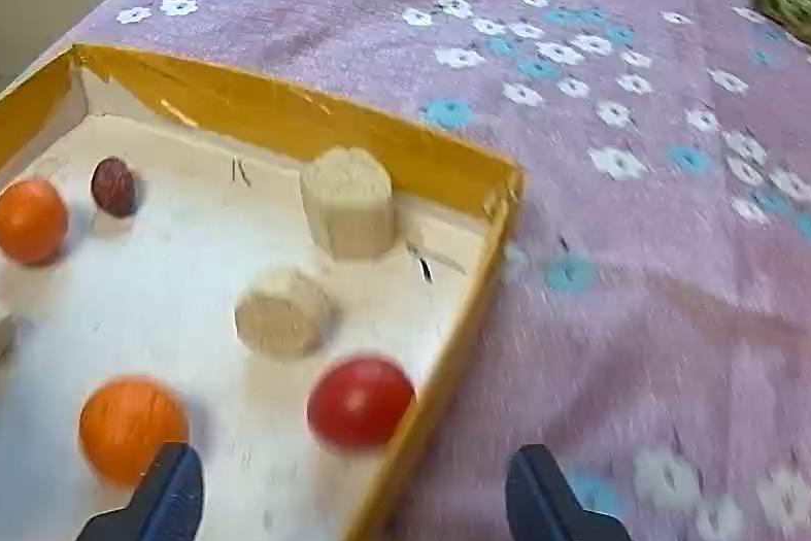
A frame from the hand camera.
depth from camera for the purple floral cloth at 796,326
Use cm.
Close to 20.9 centimetres.
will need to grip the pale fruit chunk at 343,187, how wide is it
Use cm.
Probably around 3.2 centimetres.
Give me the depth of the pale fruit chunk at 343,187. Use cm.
I'd say 22.2 centimetres.
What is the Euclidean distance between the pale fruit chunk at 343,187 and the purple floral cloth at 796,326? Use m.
I'd say 0.189 metres.
